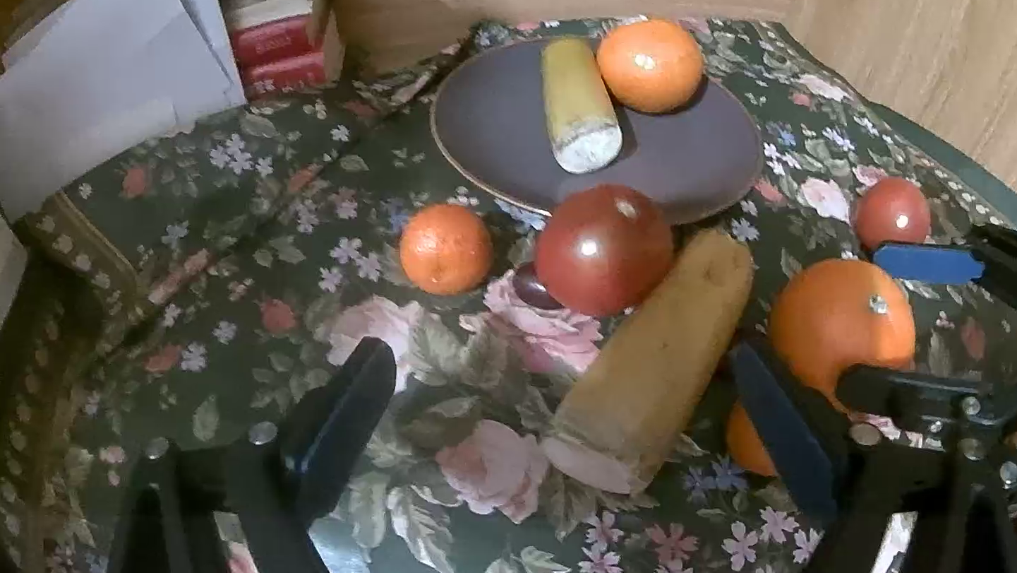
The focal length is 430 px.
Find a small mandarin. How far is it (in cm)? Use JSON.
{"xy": [445, 249], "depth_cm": 15.8}
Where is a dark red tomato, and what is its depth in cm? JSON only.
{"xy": [604, 249], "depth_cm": 13.7}
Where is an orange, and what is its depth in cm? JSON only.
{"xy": [650, 66], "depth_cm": 24.1}
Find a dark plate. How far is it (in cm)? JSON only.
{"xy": [706, 147], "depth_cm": 25.1}
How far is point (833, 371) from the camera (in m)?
0.121
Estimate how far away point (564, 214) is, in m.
0.145
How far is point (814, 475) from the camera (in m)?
0.062
